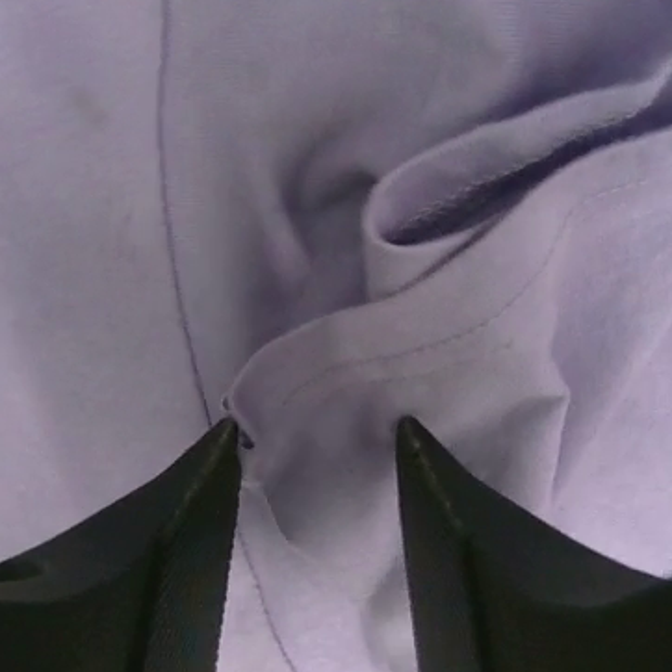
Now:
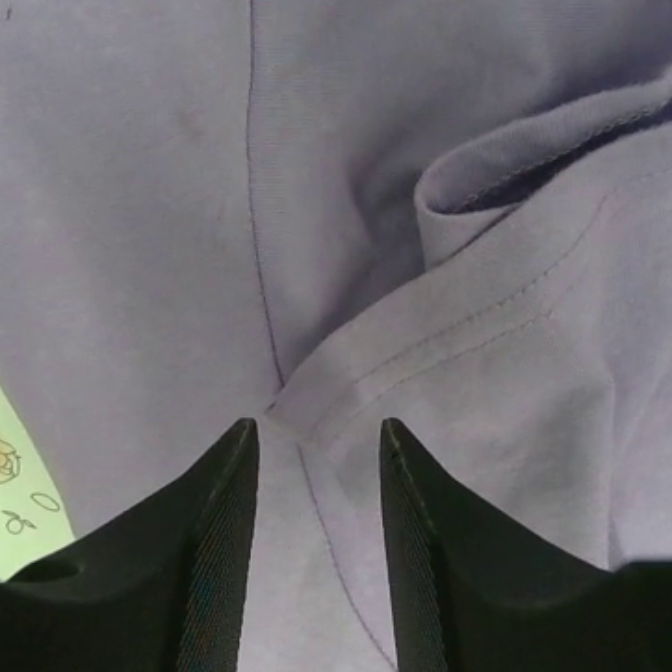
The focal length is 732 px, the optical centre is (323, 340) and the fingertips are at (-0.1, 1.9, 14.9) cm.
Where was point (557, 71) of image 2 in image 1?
[525, 60]
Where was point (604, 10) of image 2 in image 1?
out of view
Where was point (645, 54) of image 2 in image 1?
[625, 46]
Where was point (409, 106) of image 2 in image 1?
[352, 94]
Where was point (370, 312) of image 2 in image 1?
[307, 328]
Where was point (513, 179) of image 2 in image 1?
[473, 190]
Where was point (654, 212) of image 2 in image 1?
[622, 224]
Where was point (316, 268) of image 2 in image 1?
[242, 278]
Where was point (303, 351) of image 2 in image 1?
[230, 372]
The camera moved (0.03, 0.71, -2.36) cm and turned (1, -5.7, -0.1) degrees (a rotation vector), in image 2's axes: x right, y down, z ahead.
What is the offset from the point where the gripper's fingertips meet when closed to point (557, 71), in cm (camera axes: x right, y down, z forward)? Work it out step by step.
In image 1: (525, 60)
Lens distortion: small
With the camera's turn undone = (525, 60) rotated by (-1, 5.7, 0.1) degrees = (605, 66)
Shift in x = 605 - 557 = 48 px
Pixels from centre = 605 - 323 = 282 px
Depth = (focal length × move right - pixels from centre × move ahead) / shift = (732 × 0.03 - 282 × (-2.36)) / 48 = (21.96 - (-665.52)) / 48 = 687.48 / 48 = 14.3 cm
Right of the camera = (x - centre x) × depth / focal length = (557 - 323) × 14.3 / 732 = 4.6 cm
Down from the camera = (y - centre y) × depth / focal length = (71 - 340) × 14.3 / 732 = -5.3 cm
Offset = (right, down, depth) - fingertips = (4.6, -5.3, 14.3) - (-0.1, 1.9, 14.9) = (4.7, -7.2, -0.6) cm
Would the fingertips close on that exact spot? no
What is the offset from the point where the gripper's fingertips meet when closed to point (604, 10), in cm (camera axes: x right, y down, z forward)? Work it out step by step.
In image 1: out of view, so can't triangulate
Depth by eye ≈ 13.2 cm
Right of the camera = (x - centre x) × depth / focal length = (604 - 323) × 13.2 / 732 = 5.1 cm
Down from the camera = (y - centre y) × depth / focal length = (10 - 340) × 13.2 / 732 = -6.0 cm
Offset = (right, down, depth) - fingertips = (5.1, -6.0, 13.2) - (-0.1, 1.9, 14.9) = (5.2, -7.9, -1.7) cm
Would the fingertips close on that exact spot? no
